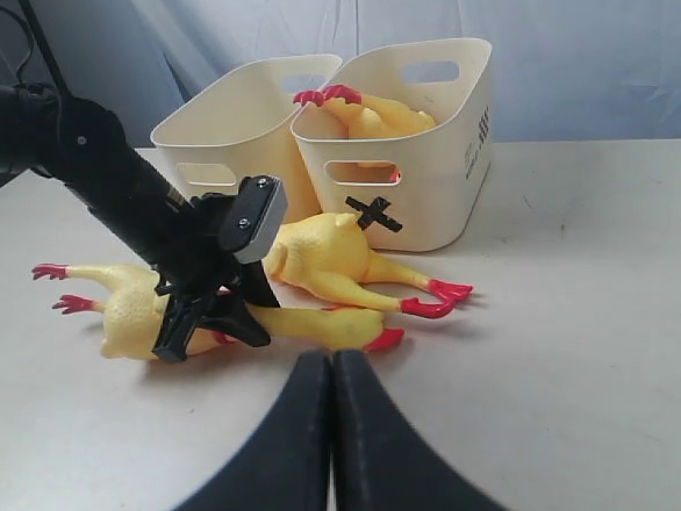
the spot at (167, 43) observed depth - 1.195 meters
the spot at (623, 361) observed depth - 0.447 meters
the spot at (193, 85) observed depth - 1.246 meters
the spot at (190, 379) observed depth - 0.540 meters
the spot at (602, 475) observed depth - 0.384 meters
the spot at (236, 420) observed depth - 0.488 meters
